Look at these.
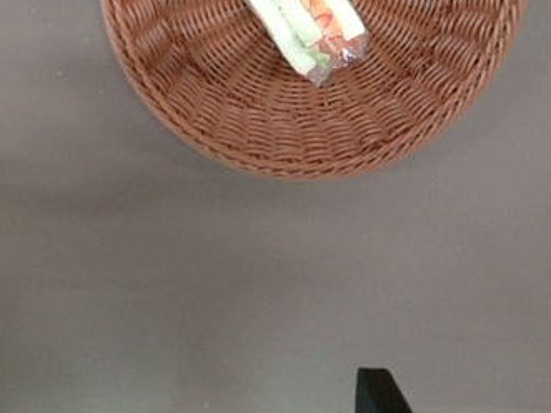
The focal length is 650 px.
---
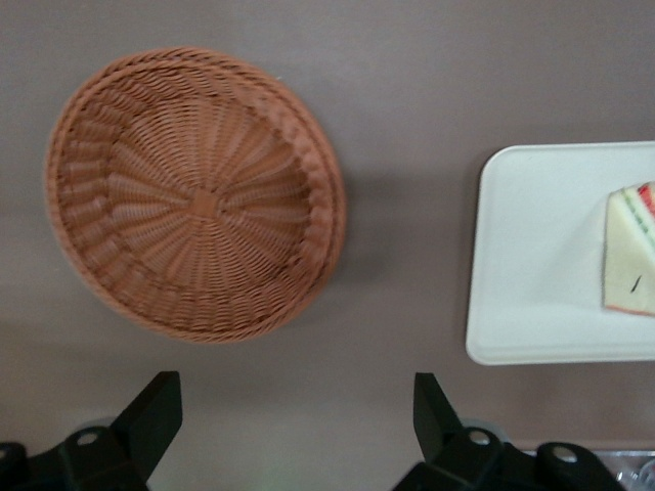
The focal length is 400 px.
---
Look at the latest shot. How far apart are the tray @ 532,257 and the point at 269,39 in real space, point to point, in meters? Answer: 0.370 m
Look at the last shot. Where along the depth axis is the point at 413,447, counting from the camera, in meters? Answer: 0.554 m
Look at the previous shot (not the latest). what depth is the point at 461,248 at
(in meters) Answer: 0.598 m
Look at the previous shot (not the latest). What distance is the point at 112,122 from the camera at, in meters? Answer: 0.531 m
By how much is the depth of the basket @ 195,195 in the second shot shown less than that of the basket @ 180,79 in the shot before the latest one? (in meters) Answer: 0.067 m
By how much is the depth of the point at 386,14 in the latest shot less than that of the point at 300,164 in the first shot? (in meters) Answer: 0.120 m
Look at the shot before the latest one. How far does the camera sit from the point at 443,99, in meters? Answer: 0.488 m
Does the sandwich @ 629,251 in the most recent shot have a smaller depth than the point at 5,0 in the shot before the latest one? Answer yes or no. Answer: yes
